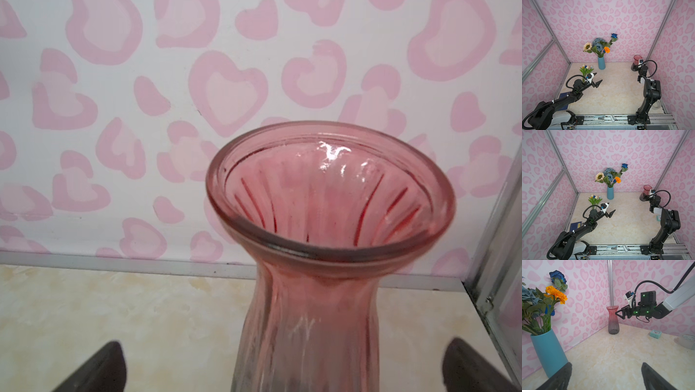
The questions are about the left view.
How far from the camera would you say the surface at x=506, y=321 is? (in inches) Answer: about 14.5 inches
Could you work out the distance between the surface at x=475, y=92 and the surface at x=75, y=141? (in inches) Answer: about 15.5 inches
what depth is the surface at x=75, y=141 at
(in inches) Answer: about 13.8 inches
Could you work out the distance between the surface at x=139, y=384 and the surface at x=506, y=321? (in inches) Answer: about 15.4 inches
